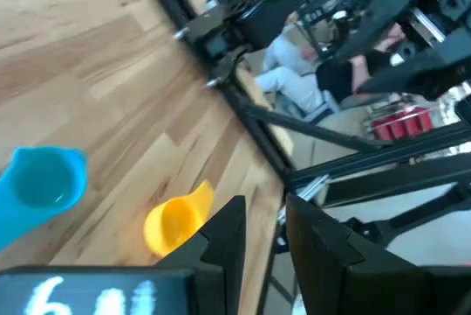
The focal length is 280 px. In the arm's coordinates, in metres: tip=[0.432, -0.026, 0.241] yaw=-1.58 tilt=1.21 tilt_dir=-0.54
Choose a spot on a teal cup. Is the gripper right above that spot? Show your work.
Teal cup: pixel (45, 178)
Where the gripper would land: (15, 282)
Error right in the picture ≈ -0.017 m, after correcting for the viewing angle (in raw pixels, the point is right of the landing spot)
Error up in the picture ≈ 0.085 m
Picture right, in the arm's axes = (cos(yaw), sin(yaw)) = (cos(-1.58), sin(-1.58)) = (-0.009, -1.000)
Picture up, in the arm's axes = (-sin(yaw), cos(yaw)) = (1.000, -0.009)
Move = error right × picture right + error up × picture up = -0.017 × (-0.009, -1.000) + 0.085 × (1.000, -0.009) = (0.085, 0.016) m
New position = tip + move = (0.432, -0.026) + (0.085, 0.016) = (0.517, -0.010) m
Length of the move = √(0.085² + 0.016²) = 0.086 m
Lined up (within 0.02 m)? 0.086 ≥ 0.02, so no
